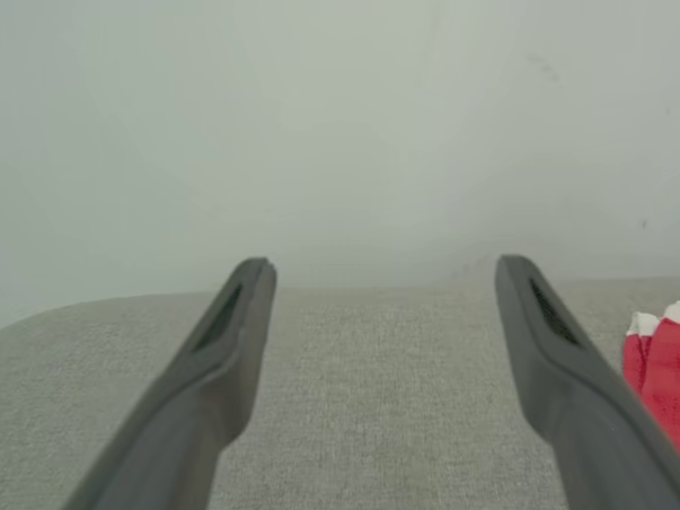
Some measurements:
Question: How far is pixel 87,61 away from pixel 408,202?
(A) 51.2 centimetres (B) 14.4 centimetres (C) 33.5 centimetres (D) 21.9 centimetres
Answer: (C) 33.5 centimetres

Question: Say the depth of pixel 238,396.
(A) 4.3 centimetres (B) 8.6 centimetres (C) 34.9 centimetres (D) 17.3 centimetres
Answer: (B) 8.6 centimetres

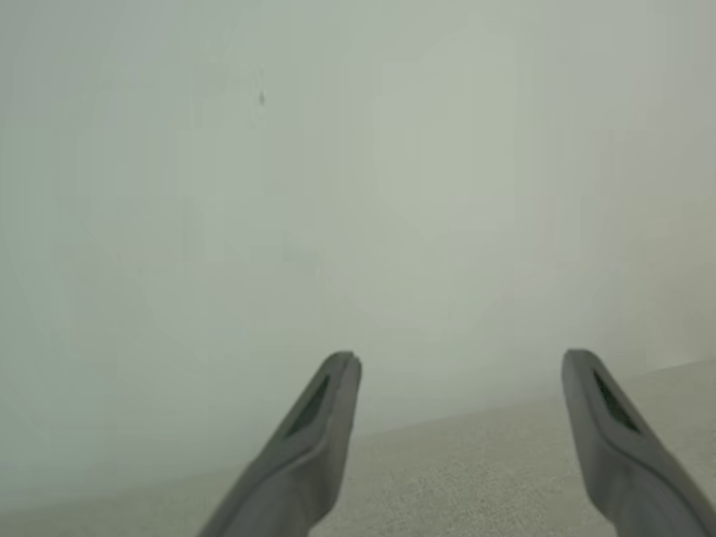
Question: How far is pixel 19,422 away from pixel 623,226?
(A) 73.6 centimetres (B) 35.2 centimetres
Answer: (A) 73.6 centimetres

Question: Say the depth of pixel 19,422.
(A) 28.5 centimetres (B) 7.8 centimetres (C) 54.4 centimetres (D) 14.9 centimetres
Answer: (C) 54.4 centimetres

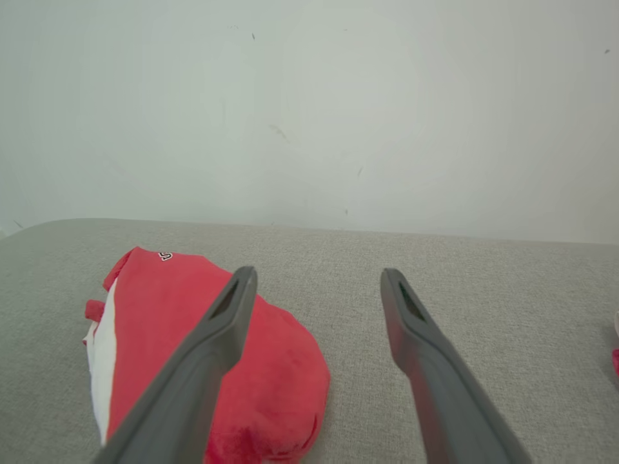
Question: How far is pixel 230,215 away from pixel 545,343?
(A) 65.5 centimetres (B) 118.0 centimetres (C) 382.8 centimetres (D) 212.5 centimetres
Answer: (A) 65.5 centimetres

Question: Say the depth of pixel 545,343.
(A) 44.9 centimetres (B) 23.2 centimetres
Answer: (B) 23.2 centimetres

